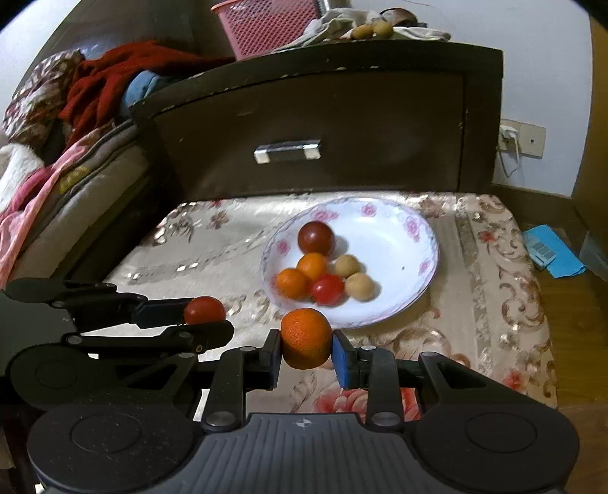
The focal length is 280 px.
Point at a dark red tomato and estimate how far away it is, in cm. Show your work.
Pixel: (328, 288)
Opposite edges: (311, 287), (344, 291)
Size in pixels = sqrt((344 - 311)**2 + (291 - 287)**2) = 33 px
Physical size ~ 3.0 cm
Depth = focal length * physical size / size in pixels = 280 * 3.0 / 33 = 25.5 cm
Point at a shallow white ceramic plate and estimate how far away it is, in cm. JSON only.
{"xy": [385, 234], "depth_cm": 30.2}
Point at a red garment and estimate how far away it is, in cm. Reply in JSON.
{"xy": [100, 83], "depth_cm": 35.5}
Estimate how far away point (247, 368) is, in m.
0.093
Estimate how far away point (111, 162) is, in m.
0.364
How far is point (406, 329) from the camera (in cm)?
23.1
